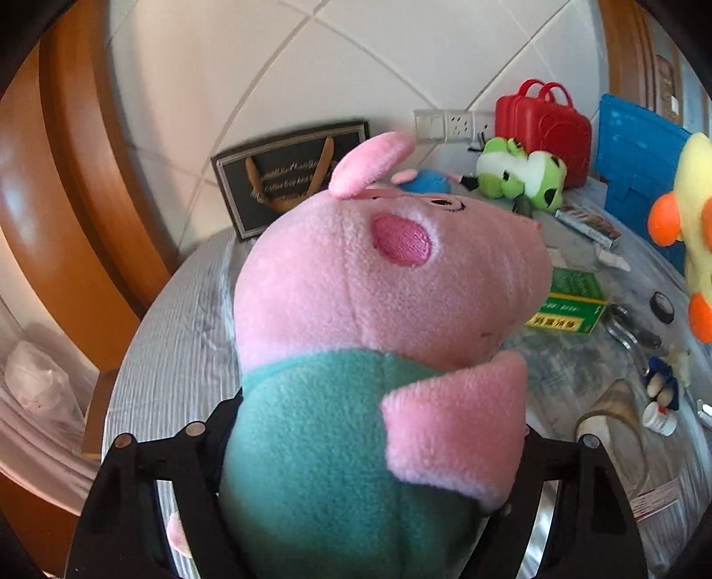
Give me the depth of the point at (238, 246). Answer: 50.4 cm
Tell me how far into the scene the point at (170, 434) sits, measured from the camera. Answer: 23.5 cm
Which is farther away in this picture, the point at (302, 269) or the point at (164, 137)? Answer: the point at (164, 137)
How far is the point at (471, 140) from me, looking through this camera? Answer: 56.7 cm
